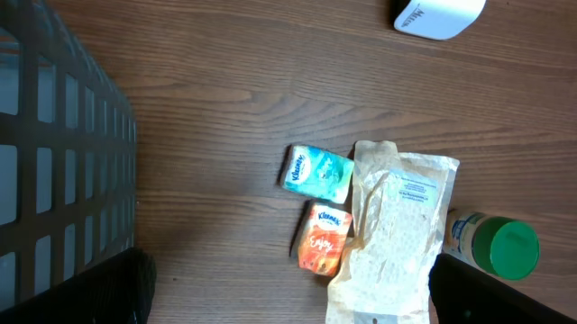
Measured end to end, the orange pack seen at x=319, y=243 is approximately 7.5 centimeters.
